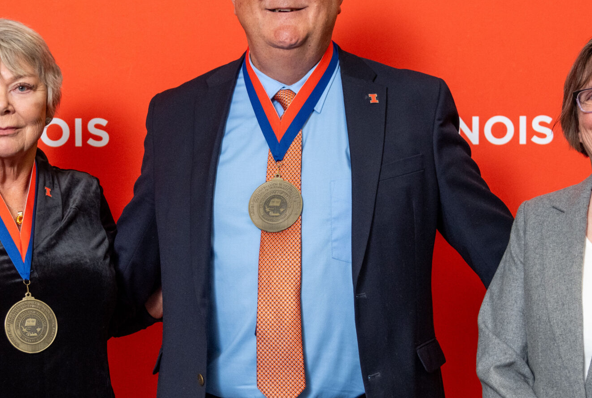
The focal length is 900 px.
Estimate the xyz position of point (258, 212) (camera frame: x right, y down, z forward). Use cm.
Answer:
(-8, 3, 193)

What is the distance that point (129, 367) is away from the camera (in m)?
2.84

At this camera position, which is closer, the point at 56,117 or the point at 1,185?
the point at 1,185

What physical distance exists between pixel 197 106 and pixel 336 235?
0.47 metres

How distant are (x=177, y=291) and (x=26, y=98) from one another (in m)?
0.54

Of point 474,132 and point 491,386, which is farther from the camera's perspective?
point 474,132

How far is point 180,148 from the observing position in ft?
6.84

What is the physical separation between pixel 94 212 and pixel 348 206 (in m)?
0.60

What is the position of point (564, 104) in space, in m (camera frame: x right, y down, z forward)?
(0.54, -0.19, 1.92)

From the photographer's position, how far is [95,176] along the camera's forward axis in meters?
2.42

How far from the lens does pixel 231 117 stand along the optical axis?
6.89ft

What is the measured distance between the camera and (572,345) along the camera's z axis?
5.73ft

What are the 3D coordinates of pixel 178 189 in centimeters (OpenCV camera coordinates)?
(-27, -2, 205)

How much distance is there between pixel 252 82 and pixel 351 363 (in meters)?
0.68

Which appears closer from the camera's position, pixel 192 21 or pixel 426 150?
pixel 426 150

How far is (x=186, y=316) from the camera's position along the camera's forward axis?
6.48 ft

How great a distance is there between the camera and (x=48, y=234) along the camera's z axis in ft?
6.48

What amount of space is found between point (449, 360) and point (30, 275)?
4.89ft

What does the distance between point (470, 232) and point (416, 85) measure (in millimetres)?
347

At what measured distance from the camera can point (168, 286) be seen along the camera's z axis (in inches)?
79.4

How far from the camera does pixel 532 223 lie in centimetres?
190
